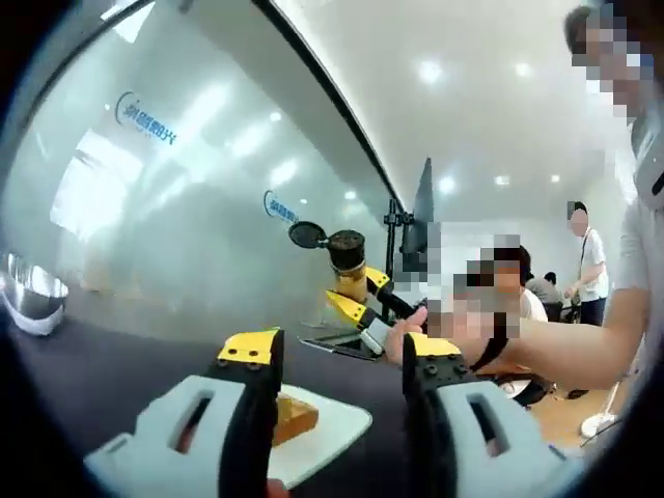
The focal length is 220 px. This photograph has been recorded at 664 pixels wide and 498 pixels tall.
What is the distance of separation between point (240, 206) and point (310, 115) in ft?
2.48

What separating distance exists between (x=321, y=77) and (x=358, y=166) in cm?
77.6

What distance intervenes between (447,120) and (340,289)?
6.069ft

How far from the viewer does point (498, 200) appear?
7.831 feet

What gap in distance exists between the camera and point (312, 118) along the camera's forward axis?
1.14 meters

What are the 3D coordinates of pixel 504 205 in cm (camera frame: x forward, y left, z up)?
(245.1, -239.5, 48.3)

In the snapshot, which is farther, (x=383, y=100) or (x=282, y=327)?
(x=383, y=100)

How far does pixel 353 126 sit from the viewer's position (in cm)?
164.4

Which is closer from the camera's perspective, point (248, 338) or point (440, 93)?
point (248, 338)

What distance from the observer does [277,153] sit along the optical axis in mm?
886

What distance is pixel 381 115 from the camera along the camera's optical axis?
156.2cm

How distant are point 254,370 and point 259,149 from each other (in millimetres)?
877

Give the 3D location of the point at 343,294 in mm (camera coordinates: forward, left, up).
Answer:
(252, -7, -64)

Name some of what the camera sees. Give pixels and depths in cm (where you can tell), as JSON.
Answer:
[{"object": "bread", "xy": [291, 417], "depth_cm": 19.7}, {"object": "pepper jar", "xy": [347, 263], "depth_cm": 22.4}, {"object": "table", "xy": [104, 362]}, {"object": "metal bowl", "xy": [31, 296]}]

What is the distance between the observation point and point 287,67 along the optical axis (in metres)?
0.91

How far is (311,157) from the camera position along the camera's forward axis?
112.6 cm

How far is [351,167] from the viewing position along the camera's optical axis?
1577 millimetres

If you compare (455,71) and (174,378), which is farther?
(455,71)
